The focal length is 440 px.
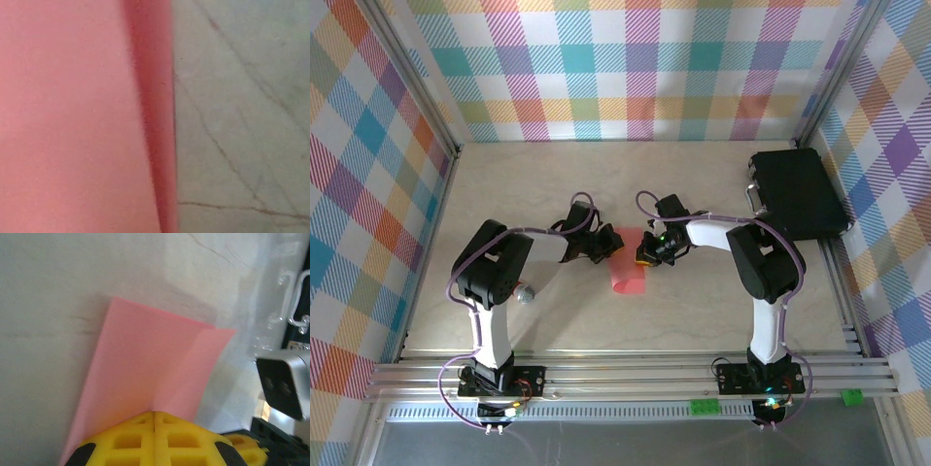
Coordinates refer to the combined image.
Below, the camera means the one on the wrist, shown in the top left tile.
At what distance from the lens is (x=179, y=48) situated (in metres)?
0.050

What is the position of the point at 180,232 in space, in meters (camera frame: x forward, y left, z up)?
(0.062, -0.004, -0.016)

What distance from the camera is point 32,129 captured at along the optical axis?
7.1 centimetres

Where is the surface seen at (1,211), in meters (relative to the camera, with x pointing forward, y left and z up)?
(0.087, 0.032, -0.020)

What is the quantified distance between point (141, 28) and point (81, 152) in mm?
24

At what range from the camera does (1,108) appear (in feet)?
0.240

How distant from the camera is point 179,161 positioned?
0.057 m

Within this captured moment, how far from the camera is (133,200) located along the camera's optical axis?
0.213ft

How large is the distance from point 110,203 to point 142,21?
30 millimetres

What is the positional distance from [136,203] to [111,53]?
0.89 inches

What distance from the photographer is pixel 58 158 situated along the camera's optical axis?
0.070 meters

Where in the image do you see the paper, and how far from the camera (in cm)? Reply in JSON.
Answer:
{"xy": [28, 94], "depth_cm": 6.8}

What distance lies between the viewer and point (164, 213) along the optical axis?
0.204 ft

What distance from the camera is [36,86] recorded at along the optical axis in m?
0.066

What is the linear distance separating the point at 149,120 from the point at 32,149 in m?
0.026
